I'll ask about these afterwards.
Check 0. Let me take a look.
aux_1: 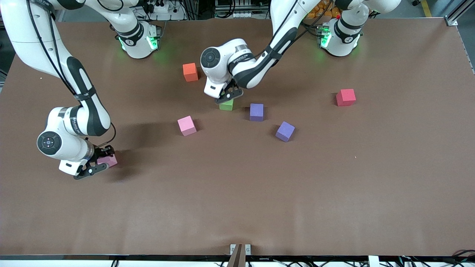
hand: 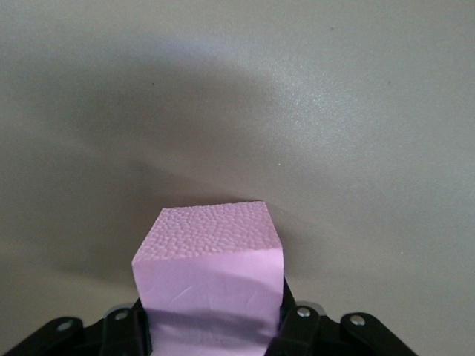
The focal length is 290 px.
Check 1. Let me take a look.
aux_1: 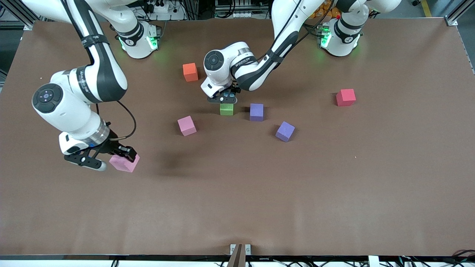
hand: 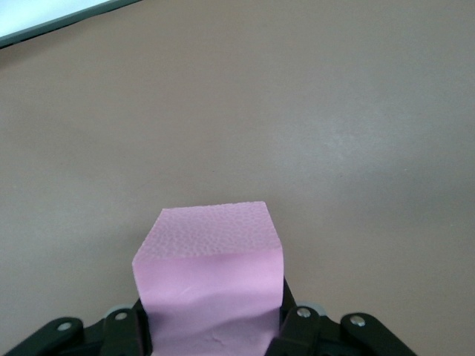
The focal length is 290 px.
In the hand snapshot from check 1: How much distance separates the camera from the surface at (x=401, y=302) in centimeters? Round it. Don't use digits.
Thirty-six centimetres.
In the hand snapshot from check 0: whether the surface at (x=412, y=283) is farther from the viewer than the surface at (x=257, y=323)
Yes.
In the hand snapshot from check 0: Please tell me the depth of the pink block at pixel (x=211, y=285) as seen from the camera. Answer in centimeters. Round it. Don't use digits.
Eleven centimetres.
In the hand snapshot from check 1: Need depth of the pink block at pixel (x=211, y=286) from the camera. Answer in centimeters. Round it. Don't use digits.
Eleven centimetres.
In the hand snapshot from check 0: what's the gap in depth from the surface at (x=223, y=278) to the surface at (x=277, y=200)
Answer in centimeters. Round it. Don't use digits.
Six centimetres.
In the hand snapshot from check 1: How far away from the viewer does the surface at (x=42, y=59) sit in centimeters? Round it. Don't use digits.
Forty centimetres.
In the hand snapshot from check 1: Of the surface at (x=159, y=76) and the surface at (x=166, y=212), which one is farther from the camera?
The surface at (x=159, y=76).
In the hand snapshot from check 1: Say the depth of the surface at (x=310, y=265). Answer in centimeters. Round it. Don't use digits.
Thirty-seven centimetres.
